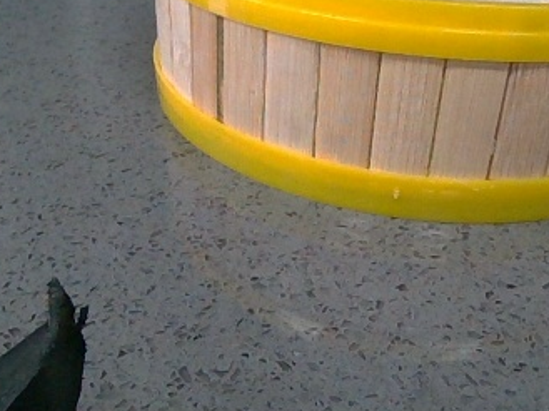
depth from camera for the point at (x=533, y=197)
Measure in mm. 204 mm
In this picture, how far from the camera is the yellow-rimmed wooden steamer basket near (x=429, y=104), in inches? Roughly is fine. 7 in
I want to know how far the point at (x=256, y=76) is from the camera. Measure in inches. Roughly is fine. 8 in
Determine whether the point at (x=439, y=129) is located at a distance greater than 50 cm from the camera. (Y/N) N
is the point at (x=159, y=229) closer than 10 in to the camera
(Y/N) Y
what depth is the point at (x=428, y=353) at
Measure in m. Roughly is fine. 0.16 m
